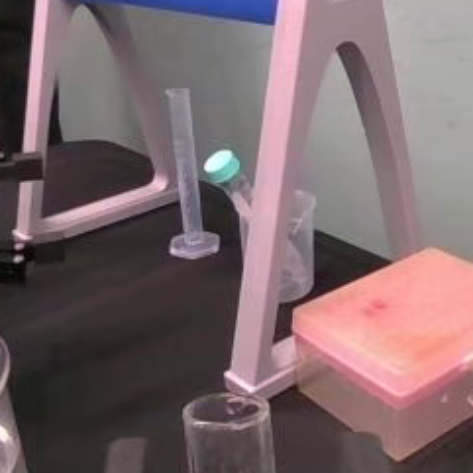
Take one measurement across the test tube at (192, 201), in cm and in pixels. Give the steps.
Actual size ≈ 11.7 cm
Endpoints: (190, 112), (194, 257)
Apparent size = √((194 − 190)² + (257 − 112)²) = 145 px
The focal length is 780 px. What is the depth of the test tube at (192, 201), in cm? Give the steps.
Depth = focal length × actual size / apparent size = 780 × 11.7 / 145 = 62.9 cm
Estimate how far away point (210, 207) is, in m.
0.705
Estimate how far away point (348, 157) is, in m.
0.967
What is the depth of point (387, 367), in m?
0.380
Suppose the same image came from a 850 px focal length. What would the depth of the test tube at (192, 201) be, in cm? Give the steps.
Depth = focal length × actual size / apparent size = 850 × 11.7 / 145 = 68.6 cm
